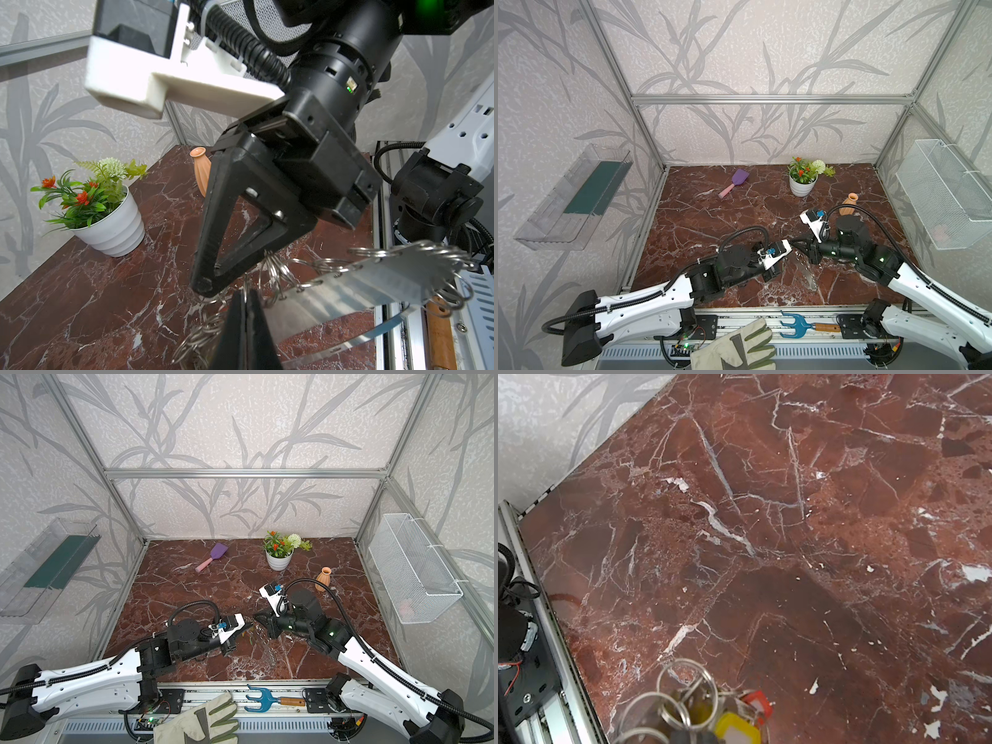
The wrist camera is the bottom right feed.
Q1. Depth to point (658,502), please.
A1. 49.7 cm

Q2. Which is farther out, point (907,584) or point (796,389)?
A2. Point (796,389)

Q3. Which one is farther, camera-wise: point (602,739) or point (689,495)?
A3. Point (689,495)

